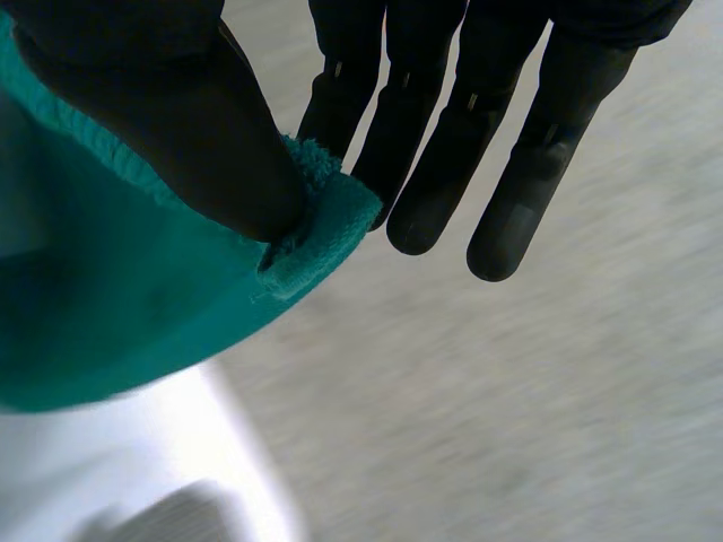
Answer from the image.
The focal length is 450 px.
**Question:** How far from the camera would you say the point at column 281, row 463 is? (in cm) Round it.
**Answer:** 57 centimetres

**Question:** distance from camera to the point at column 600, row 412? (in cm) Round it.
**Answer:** 55 centimetres

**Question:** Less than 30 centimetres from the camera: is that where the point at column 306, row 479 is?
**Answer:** no

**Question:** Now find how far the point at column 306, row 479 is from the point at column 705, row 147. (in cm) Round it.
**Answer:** 64 centimetres

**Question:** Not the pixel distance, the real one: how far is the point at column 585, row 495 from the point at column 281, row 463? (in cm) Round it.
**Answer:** 38 centimetres

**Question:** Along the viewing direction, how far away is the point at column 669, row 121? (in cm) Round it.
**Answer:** 53 centimetres

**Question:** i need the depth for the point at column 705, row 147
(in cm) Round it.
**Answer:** 52 centimetres

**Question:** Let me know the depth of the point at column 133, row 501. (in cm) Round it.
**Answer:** 33 centimetres

